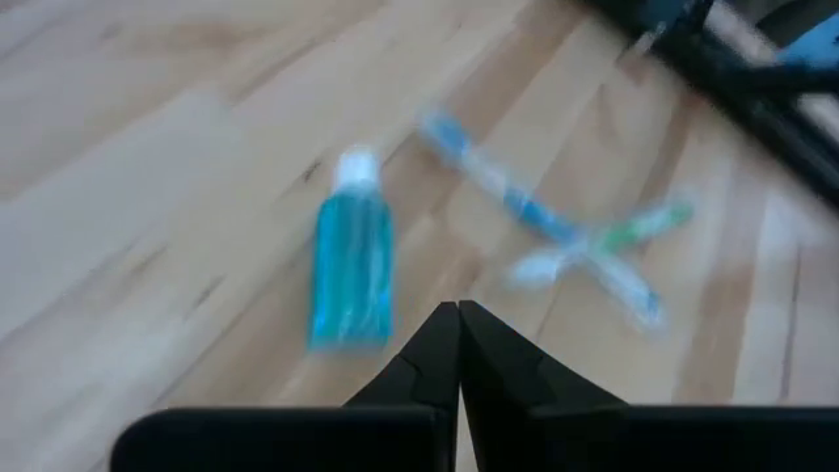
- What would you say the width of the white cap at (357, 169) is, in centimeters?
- About 2.2cm.
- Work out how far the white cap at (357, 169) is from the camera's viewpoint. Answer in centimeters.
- About 21.9cm.
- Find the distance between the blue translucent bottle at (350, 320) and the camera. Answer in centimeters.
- About 18.6cm.
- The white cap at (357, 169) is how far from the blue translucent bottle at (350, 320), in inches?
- About 3.1in.
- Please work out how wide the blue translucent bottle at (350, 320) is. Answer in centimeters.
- About 3.6cm.
